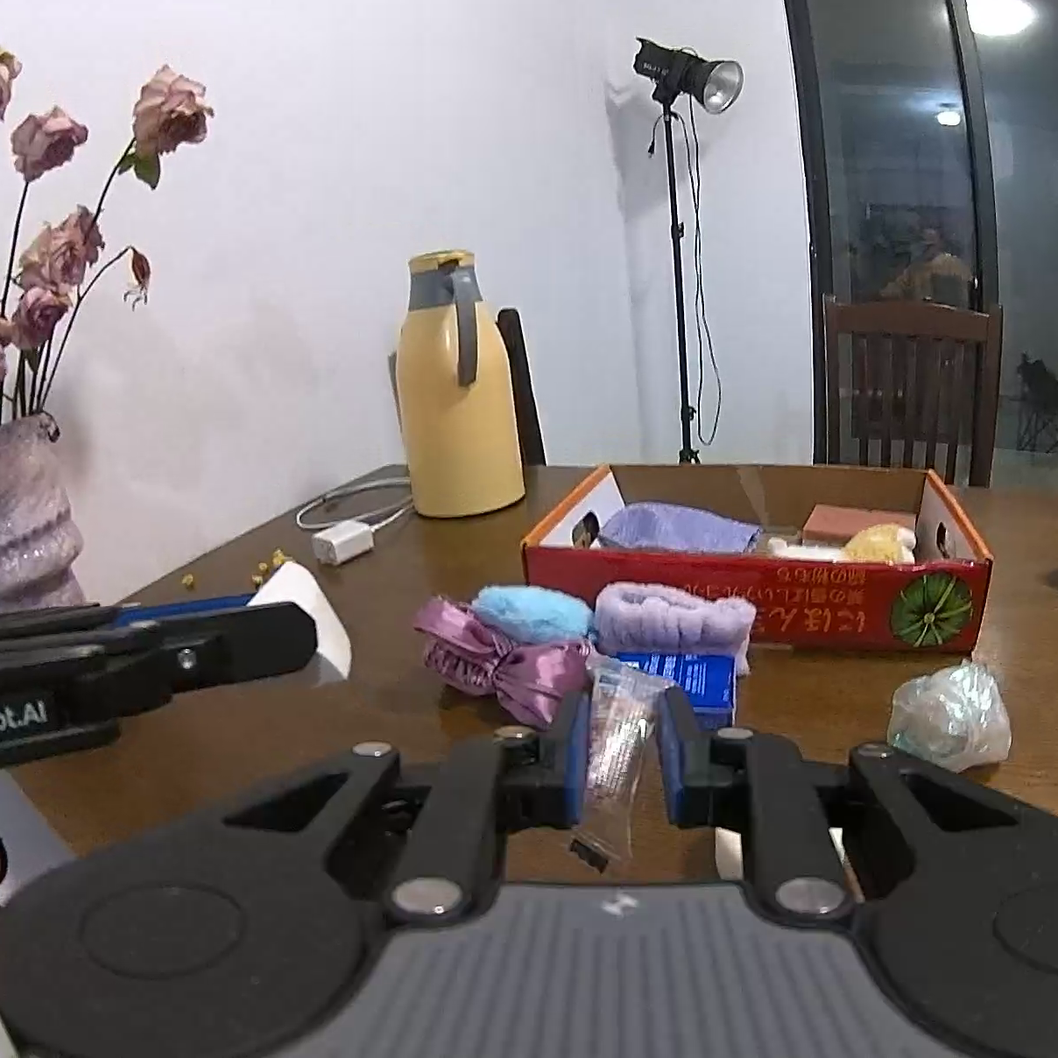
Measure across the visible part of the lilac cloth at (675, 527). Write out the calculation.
True span ≈ 14.6 cm
Edges: (604, 523), (761, 532)
Span in the image = √((761 − 604)² + (532 − 523)²) = 157 px
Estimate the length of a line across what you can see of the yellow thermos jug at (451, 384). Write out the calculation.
True span ≈ 13.8 cm
Edges: (395, 392), (511, 376)
Span in the image = √((511 − 395)² + (392 − 376)²) = 117 px
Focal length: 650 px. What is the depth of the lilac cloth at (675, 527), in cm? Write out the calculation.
Depth = focal length × true span ÷ span in the image = 650 × 14.6 ÷ 157 = 60.4 cm
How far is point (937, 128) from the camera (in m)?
1.612
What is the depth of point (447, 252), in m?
0.669
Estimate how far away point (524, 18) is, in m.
1.229
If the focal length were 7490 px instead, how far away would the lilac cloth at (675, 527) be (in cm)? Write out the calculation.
Depth = focal length × true span ÷ span in the image = 7490 × 14.6 ÷ 157 = 696.5 cm
